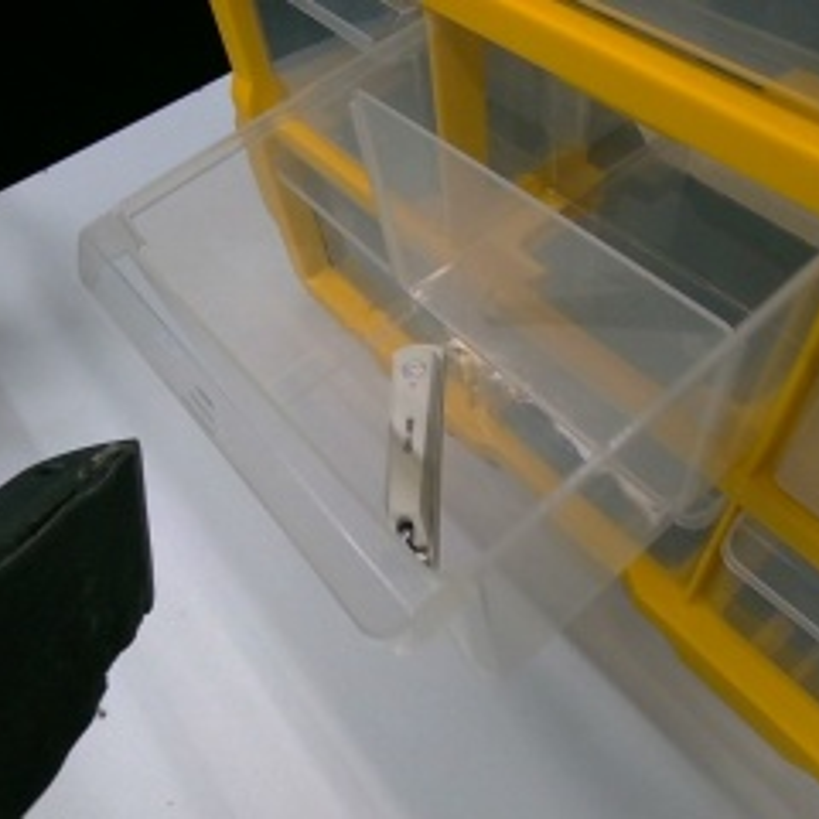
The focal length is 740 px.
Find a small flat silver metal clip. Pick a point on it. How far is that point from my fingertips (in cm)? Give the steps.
Where the fingertips would meet: at (493, 466), depth ≈ 11.2 cm
Small flat silver metal clip: at (414, 452), depth ≈ 19.5 cm
Ahead = object depth - fingertip depth = 19.5 - 11.2 = 8.3 cm
Right of the fingertips ≈ -1.4 cm
Down from the fingertips ≈ 0.2 cm
Straight-line distance = √(ahead² + right² + down²) = √(8.3² + (-1.4)² + 0.2²) = 8.4 cm
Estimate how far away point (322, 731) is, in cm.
28.4
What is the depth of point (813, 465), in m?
0.18
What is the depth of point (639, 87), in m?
0.14
